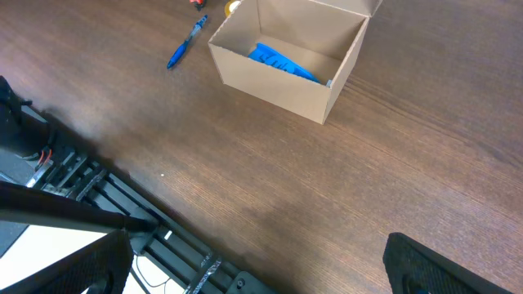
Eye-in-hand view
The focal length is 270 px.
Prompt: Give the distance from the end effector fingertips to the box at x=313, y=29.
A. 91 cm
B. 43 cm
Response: B.

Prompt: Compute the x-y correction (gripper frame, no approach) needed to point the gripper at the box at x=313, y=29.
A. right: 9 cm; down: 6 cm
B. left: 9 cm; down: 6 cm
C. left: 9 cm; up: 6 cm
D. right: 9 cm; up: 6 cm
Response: D.

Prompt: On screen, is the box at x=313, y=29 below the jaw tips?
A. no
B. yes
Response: A.

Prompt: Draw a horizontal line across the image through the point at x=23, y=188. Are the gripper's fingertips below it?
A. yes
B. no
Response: A.

